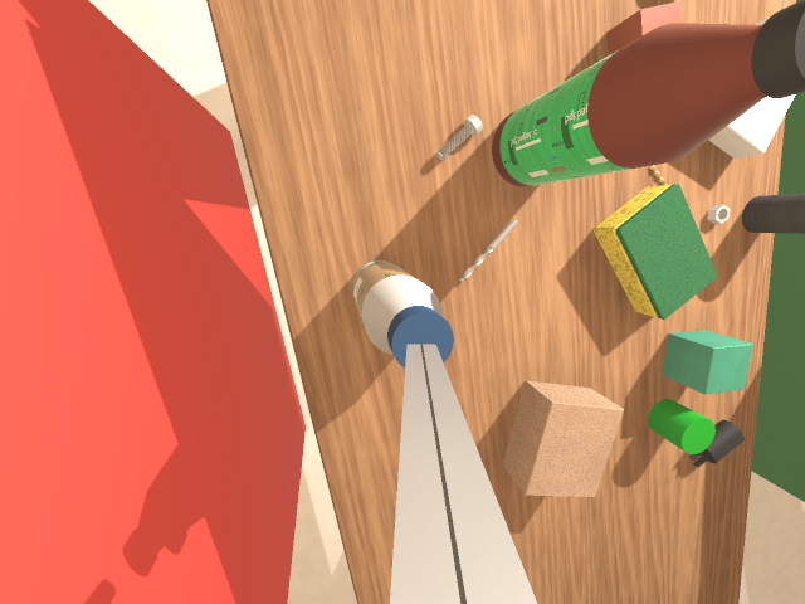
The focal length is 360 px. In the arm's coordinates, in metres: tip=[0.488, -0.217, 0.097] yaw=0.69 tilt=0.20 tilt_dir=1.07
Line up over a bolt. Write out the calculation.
Bolt: pixel (462, 135)
Spot straight below the gripper: (409, 335)
Gap right in the picture ~ 0.072 m
Gap up in the picture ~ 0.118 m
Picture right, in the arm's axes = (cos(yaw), sin(yaw)) = (cos(0.69), sin(0.69)) = (0.771, 0.637)
Picture up, in the arm's axes = (-sin(yaw), cos(yaw)) = (-0.637, 0.771)
Move = gap right * picture right + gap up * picture up = 0.072 * (0.771, 0.637) + 0.118 * (-0.637, 0.771) = (-0.020, 0.137) m
Goal = tip + move = (0.488, -0.217) + (-0.020, 0.137) = (0.468, -0.080) m
Length of the move = sqrt((-0.020)**2 + 0.137**2) = 0.138 m
Lined up to begin with (within 0.02 m)? 0.138 >= 0.02, so no
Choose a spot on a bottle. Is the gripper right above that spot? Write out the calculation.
Bottle: pixel (391, 302)
Spot straight below the gripper: (409, 335)
Gap right in the picture ~ -0.004 m
Gap up in the picture ~ 0.010 m
Picture right, in the arm's axes = (cos(yaw), sin(yaw)) = (cos(0.69), sin(0.69)) = (0.771, 0.637)
Picture up, in the arm's axes = (-sin(yaw), cos(yaw)) = (-0.637, 0.771)
Move = gap right * picture right + gap up * picture up = -0.004 * (0.771, 0.637) + 0.010 * (-0.637, 0.771) = (-0.009, 0.005) m
Goal = tip + move = (0.488, -0.217) + (-0.009, 0.005) = (0.479, -0.212) m
Length of the move = sqrt((-0.009)**2 + 0.005**2) = 0.010 m
Lined up (within 0.02 m)? 0.010 < 0.02, so yes
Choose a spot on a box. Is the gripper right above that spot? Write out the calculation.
Box: pixel (561, 439)
Spot straight below the gripper: (409, 335)
Gap right in the picture ~ 0.166 m
Gap up in the picture ~ -0.140 m
Picture right, in the arm's axes = (cos(yaw), sin(yaw)) = (cos(0.69), sin(0.69)) = (0.771, 0.637)
Picture up, in the arm's axes = (-sin(yaw), cos(yaw)) = (-0.637, 0.771)
Move = gap right * picture right + gap up * picture up = 0.166 * (0.771, 0.637) + (-0.140) * (-0.637, 0.771) = (0.217, -0.002) m
Goal = tip + move = (0.488, -0.217) + (0.217, -0.002) = (0.705, -0.219) m
Length of the move = sqrt(0.217**2 + (-0.002)**2) = 0.217 m
Lined up (within 0.02 m)? 0.217 >= 0.02, so no
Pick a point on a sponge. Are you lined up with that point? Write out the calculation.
Sponge: pixel (657, 251)
Spot straight below the gripper: (409, 335)
Gap right in the picture ~ 0.250 m
Gap up in the picture ~ 0.028 m
Picture right, in the arm's axes = (cos(yaw), sin(yaw)) = (cos(0.69), sin(0.69)) = (0.771, 0.637)
Picture up, in the arm's axes = (-sin(yaw), cos(yaw)) = (-0.637, 0.771)
Move = gap right * picture right + gap up * picture up = 0.250 * (0.771, 0.637) + 0.028 * (-0.637, 0.771) = (0.175, 0.181) m
Goal = tip + move = (0.488, -0.217) + (0.175, 0.181) = (0.663, -0.036) m
Length of the move = sqrt(0.175**2 + 0.181**2) = 0.252 m
Lined up (within 0.02 m)? 0.252 >= 0.02, so no
